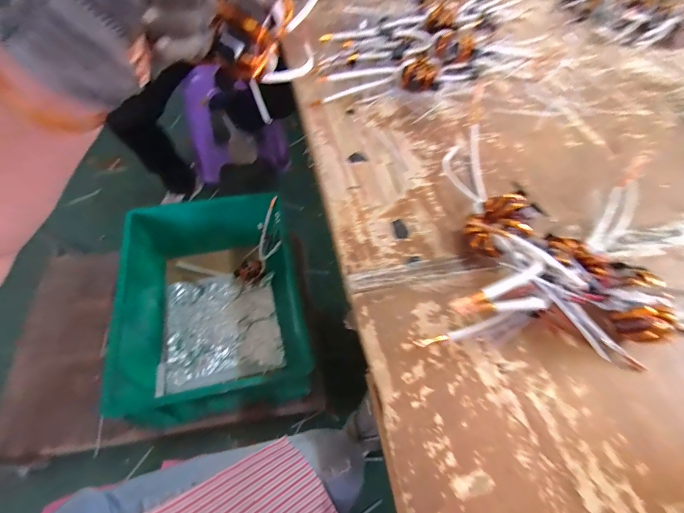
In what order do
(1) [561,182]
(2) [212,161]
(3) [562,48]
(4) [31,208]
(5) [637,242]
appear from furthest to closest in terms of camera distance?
1. (2) [212,161]
2. (3) [562,48]
3. (1) [561,182]
4. (5) [637,242]
5. (4) [31,208]

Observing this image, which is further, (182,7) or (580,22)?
(580,22)

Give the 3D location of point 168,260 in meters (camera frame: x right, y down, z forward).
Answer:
(-0.536, 0.013, 1.071)

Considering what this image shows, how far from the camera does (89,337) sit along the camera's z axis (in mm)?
974

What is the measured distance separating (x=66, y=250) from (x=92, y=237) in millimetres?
246

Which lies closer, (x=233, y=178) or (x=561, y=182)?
(x=561, y=182)

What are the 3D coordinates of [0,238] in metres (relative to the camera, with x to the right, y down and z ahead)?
(-0.268, -0.014, 0.272)

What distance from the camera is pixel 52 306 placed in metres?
0.999

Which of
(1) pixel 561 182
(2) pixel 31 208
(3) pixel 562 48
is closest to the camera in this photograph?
(2) pixel 31 208

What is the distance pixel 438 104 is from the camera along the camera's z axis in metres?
0.680

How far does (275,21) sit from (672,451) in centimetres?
57.8

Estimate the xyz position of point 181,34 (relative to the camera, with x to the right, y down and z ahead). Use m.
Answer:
(-0.096, -0.133, 0.208)

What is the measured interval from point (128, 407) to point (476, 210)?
0.752m

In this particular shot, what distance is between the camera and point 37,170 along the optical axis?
0.239 m

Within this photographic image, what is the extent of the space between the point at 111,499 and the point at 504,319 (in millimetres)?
536

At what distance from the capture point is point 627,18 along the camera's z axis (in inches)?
35.65

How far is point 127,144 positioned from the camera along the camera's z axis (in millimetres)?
1202

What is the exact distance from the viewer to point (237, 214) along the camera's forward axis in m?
1.047

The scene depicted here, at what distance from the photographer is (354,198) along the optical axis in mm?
524

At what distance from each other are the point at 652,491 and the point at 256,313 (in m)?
0.886

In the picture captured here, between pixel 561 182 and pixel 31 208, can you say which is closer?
pixel 31 208

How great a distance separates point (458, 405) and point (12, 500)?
1154 mm

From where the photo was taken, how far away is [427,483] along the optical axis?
33.6 cm
